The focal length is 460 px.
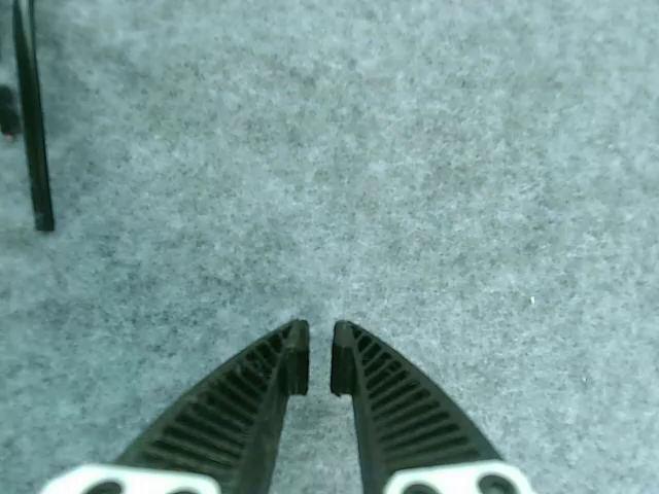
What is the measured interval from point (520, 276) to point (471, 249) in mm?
17

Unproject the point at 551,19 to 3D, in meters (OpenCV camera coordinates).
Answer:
(0.067, -0.073, 0.149)

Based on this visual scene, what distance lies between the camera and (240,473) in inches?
2.96

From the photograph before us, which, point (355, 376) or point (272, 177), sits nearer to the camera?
point (355, 376)

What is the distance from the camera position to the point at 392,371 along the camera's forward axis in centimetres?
10.5

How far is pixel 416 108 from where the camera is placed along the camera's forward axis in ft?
0.468

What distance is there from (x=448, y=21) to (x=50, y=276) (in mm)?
142

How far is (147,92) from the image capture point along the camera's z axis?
5.54 inches

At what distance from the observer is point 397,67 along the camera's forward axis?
0.144 metres

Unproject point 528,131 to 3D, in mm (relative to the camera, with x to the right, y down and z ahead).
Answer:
(58, -36, 143)

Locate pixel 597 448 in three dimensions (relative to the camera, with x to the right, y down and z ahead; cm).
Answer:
(7.3, 5.7, 13.3)

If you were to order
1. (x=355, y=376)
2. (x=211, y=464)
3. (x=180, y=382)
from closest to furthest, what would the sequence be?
(x=211, y=464)
(x=355, y=376)
(x=180, y=382)

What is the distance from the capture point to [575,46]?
0.148 m

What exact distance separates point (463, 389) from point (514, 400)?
1.5 cm

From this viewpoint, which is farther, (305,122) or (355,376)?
(305,122)

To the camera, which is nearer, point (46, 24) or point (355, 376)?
point (355, 376)

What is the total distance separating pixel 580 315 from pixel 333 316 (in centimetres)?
7.3

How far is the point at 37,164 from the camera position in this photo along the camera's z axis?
13.1cm

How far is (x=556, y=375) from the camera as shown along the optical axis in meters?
0.136

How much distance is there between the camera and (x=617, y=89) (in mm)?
146

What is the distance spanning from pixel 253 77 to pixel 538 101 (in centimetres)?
8.8

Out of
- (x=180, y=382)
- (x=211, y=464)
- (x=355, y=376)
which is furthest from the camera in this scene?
(x=180, y=382)

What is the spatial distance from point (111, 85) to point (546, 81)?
13.4 cm
